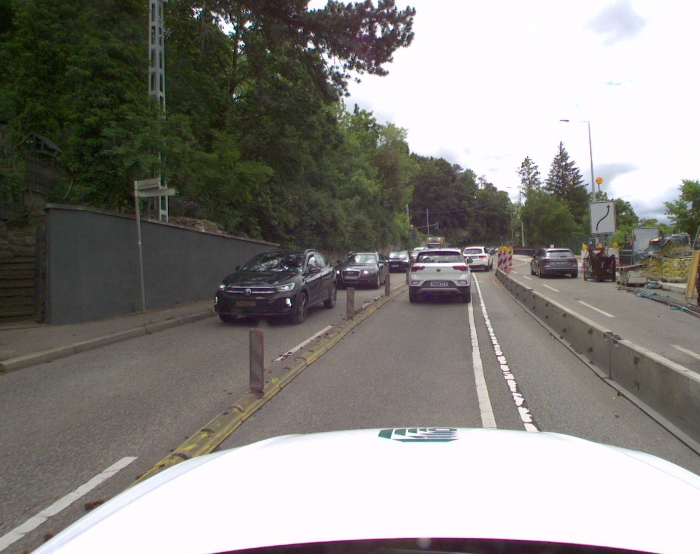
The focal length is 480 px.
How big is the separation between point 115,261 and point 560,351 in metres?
8.93

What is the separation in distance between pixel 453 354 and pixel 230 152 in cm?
1324

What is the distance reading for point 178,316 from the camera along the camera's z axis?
10674 mm

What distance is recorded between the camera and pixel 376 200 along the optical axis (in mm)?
40918

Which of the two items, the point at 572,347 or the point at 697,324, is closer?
the point at 572,347

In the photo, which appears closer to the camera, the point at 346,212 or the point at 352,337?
the point at 352,337

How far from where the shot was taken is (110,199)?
12.1 meters

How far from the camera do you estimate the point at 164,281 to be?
12.4 m

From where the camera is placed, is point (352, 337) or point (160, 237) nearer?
point (352, 337)

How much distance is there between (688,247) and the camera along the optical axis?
15.3 metres

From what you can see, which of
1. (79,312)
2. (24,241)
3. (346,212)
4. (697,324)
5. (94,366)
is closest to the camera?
(94,366)

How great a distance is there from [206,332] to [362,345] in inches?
129

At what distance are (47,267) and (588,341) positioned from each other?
31.4 ft

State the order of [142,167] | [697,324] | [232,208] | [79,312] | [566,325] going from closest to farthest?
[566,325]
[697,324]
[79,312]
[142,167]
[232,208]

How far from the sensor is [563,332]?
7.69 metres

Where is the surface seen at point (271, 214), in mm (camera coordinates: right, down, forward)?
(-3303, -2699, 21468)

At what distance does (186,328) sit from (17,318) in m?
3.43

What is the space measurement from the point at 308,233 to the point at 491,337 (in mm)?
16589

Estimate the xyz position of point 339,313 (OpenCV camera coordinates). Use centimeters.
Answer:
(-18, 84, 1162)

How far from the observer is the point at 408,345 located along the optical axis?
7.72 meters

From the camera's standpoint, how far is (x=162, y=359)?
7.15 metres

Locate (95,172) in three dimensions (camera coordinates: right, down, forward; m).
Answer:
(-5.77, -2.41, 11.84)

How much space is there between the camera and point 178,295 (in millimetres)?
12956
